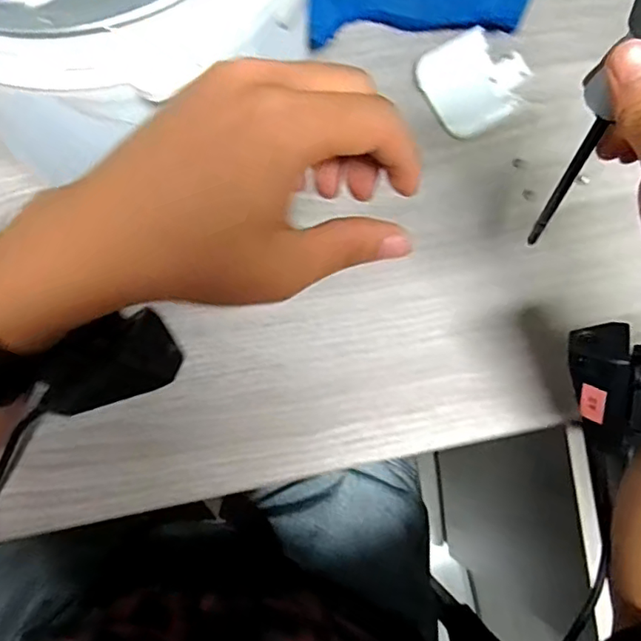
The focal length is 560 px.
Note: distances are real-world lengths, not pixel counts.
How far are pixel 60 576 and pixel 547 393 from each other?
0.440m

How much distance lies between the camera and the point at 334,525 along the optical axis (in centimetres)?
49.5

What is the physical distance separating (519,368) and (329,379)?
131 millimetres

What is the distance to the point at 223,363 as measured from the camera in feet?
1.211

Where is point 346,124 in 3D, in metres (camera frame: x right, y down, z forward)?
(0.008, -0.063, 0.180)

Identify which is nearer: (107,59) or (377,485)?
(107,59)

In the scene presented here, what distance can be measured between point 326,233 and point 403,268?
0.207m

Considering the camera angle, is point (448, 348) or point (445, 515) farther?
point (445, 515)

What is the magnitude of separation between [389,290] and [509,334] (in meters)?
0.088

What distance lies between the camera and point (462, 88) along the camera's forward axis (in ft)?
1.354

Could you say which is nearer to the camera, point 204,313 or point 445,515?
point 204,313

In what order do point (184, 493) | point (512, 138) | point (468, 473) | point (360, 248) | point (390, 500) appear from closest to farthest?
point (360, 248) < point (184, 493) < point (512, 138) < point (390, 500) < point (468, 473)

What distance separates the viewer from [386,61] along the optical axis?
41.8 cm

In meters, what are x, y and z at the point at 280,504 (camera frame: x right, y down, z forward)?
(-0.039, 0.177, 0.535)

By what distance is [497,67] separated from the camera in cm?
42.5

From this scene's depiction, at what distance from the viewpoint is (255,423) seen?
14.38 inches

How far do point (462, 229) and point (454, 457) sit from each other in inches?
28.57

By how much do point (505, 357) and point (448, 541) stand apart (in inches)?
29.87

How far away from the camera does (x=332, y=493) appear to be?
0.514 metres

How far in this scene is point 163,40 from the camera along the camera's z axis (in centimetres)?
22.3

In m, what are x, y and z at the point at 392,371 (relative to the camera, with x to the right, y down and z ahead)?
(0.049, 0.034, 0.377)

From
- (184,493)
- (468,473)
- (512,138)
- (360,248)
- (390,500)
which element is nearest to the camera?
(360,248)

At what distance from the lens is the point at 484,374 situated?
380 millimetres
